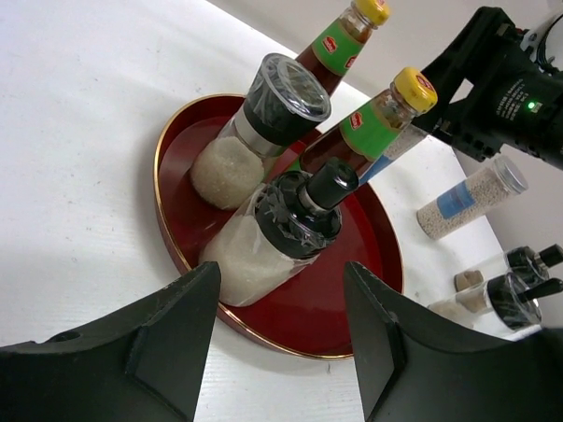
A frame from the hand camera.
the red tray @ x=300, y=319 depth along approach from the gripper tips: 6.4 cm
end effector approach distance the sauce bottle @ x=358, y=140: 14.0 cm
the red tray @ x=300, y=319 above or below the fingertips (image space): Below
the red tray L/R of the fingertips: Right
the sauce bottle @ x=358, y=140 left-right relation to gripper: Right
